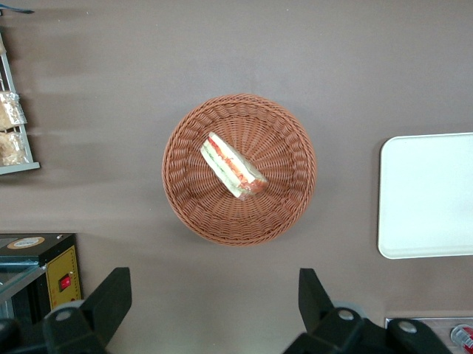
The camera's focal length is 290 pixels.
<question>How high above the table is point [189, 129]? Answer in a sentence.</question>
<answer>Its height is 4.1 cm.</answer>
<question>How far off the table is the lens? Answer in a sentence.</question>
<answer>It's 59.7 cm up.</answer>
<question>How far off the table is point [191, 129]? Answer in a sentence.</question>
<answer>Its height is 3.7 cm.</answer>
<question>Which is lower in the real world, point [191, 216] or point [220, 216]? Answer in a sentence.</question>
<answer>It's point [220, 216].</answer>
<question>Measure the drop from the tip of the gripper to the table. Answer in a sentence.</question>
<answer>The drop is 44.5 cm.</answer>
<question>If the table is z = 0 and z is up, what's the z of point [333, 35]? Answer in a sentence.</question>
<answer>Its height is 0.0 cm.</answer>
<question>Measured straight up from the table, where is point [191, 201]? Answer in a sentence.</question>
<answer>It's 2.3 cm up.</answer>
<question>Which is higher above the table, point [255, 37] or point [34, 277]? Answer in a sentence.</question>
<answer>Point [34, 277] is higher.</answer>
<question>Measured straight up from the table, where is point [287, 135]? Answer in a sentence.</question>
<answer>It's 3.1 cm up.</answer>
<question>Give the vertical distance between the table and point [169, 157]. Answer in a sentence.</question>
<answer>Its height is 5.8 cm.</answer>
